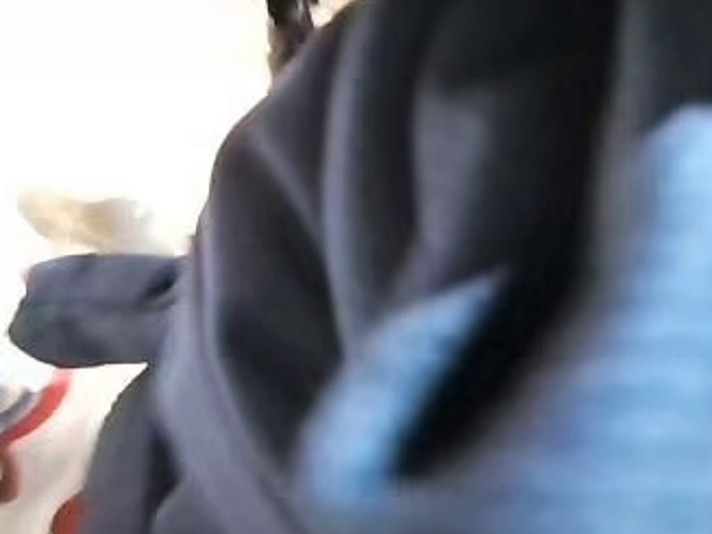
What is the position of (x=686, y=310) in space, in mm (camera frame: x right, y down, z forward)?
(26, 3, 52)

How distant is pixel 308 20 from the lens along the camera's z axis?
0.141 m

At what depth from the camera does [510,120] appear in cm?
6.0

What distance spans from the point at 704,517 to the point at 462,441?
0.062 feet

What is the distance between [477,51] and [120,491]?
8.7 cm

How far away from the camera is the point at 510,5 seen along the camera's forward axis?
63 mm

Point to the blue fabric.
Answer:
[575,382]

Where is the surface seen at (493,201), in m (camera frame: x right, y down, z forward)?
(0.012, -0.006, 0.058)

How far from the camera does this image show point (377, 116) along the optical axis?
0.215 ft

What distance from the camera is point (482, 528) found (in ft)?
0.175

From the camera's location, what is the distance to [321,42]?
73 mm

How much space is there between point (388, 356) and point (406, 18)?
0.033 meters

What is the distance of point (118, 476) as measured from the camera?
0.370ft

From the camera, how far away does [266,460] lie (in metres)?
0.070

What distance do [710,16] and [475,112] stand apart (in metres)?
0.021
